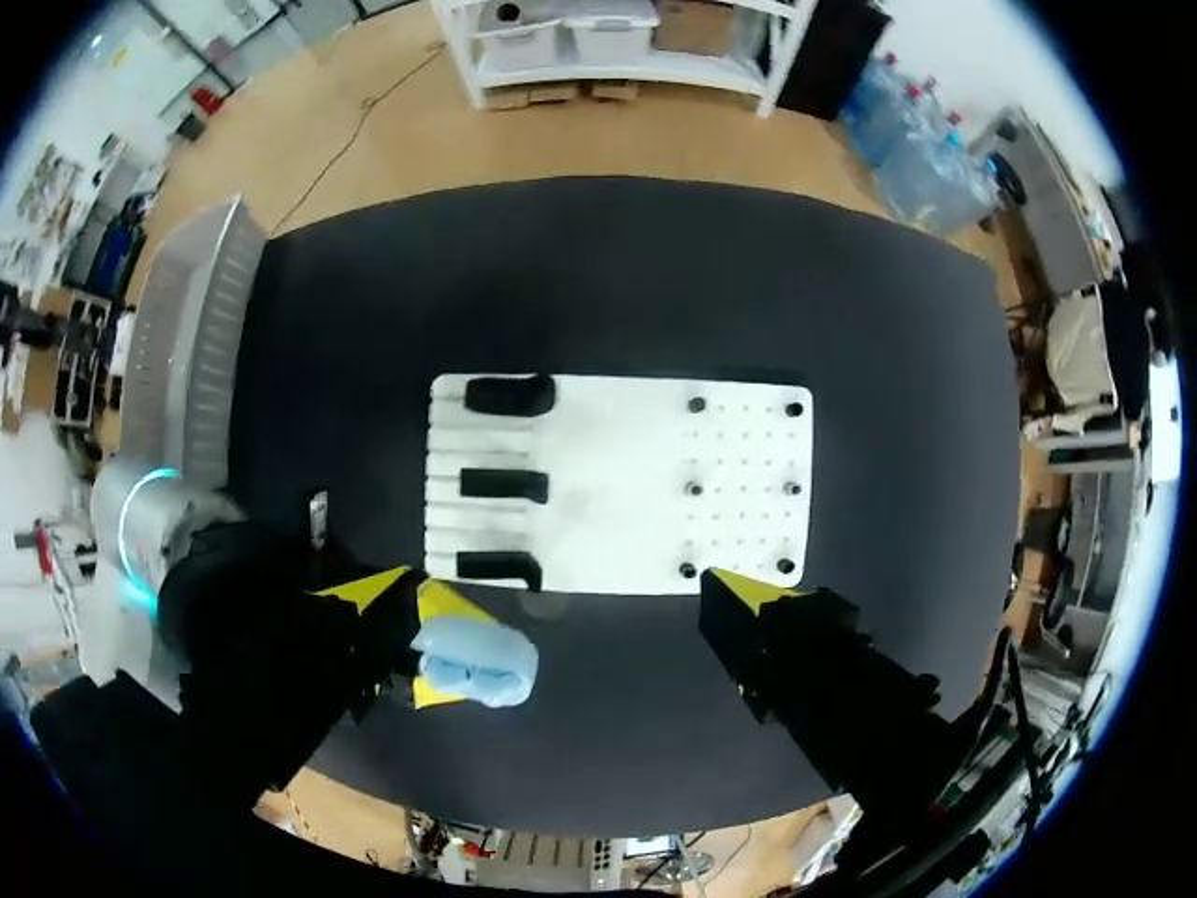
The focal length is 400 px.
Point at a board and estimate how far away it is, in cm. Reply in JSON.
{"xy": [618, 440], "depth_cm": 28.1}
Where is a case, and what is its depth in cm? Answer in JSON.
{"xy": [472, 659], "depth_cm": 13.4}
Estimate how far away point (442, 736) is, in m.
0.282
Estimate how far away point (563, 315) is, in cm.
29.7
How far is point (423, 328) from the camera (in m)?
0.305
